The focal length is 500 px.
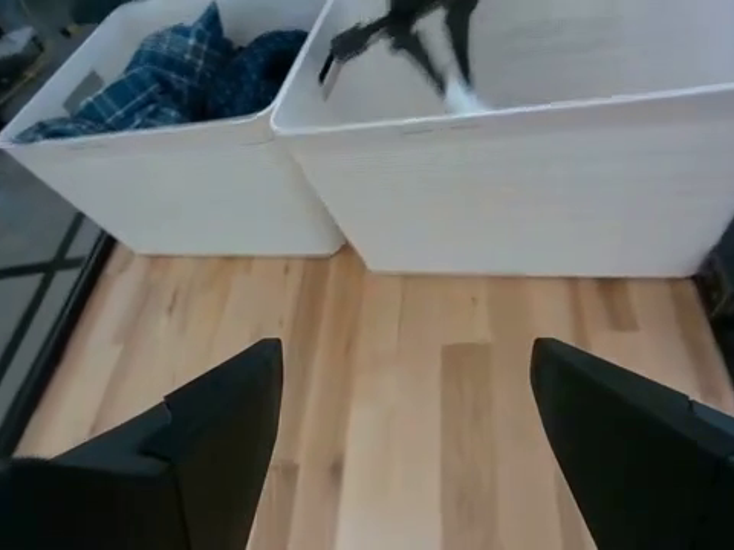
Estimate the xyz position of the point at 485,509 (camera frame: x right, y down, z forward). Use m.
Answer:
(0.093, 0.185, 0.389)

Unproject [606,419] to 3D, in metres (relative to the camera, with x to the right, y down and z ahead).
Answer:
(0.037, 0.023, 0.077)

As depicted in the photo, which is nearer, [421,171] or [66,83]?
[421,171]

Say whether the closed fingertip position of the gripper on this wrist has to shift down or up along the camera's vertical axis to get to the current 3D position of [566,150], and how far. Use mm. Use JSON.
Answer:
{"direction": "up", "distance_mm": 105}

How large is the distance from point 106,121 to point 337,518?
0.472 meters

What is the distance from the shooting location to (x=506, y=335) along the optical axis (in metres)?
0.474

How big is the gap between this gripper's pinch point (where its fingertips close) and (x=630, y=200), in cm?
32.8

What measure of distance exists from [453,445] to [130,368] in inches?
14.83

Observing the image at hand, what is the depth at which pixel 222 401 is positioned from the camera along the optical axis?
2.94 inches

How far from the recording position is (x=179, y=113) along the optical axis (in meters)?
0.537

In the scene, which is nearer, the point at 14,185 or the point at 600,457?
the point at 600,457

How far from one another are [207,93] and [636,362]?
0.515 m

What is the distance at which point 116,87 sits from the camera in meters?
0.537

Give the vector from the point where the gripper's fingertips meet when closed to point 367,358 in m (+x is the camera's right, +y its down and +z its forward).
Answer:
(-0.008, 0.064, 0.387)

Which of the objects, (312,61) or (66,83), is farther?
(66,83)

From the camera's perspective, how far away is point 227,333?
1.844 ft

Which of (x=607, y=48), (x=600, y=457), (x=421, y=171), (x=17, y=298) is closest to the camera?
(x=600, y=457)

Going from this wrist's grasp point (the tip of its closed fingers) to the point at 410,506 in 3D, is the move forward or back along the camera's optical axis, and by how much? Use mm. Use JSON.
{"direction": "forward", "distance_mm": 294}

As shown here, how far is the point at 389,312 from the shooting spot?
52.3 cm

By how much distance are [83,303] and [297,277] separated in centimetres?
30.5

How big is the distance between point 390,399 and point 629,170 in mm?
276

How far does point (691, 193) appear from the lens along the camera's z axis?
352 mm

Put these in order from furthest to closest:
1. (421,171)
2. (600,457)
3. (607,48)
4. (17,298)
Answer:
(17,298) → (607,48) → (421,171) → (600,457)

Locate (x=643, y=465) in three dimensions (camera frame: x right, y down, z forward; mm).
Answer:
(38, 26, 69)

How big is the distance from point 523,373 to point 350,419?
164 millimetres

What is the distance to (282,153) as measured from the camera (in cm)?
44.4

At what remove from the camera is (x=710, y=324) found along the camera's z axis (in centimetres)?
43.2
